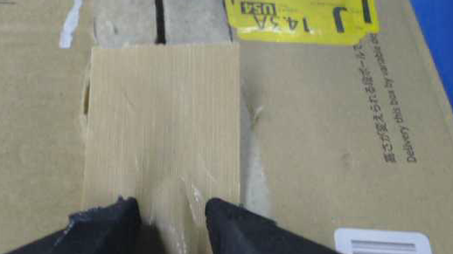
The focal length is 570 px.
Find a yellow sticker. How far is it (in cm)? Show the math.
Location: (300, 12)
Endpoints: (225, 8), (376, 15)
Span in the image = √((376 - 225)² + (15 - 8)²) = 151 px
Physical span ≈ 6.2 cm
Distance = focal length × physical span / span in the image = 570 × 6.2 / 151 = 23.4 cm
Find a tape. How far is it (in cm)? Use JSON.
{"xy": [161, 120], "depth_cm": 17.7}
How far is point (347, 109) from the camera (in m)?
0.203
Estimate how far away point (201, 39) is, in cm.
20.9
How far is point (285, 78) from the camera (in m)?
0.206
